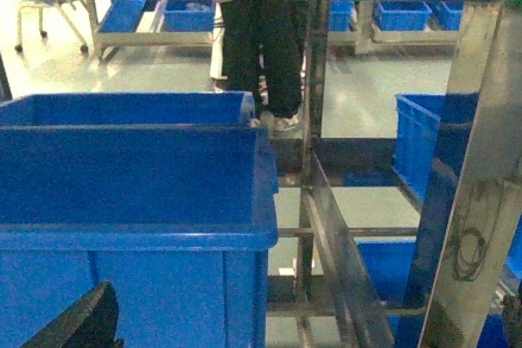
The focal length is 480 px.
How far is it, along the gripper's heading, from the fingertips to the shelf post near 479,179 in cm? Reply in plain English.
The shelf post near 479,179 is 12.6cm ahead.
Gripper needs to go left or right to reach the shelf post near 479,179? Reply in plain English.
Confirmed: right.
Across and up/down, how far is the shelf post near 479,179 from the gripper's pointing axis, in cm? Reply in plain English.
It's 9.2cm to the right and 4.9cm down.
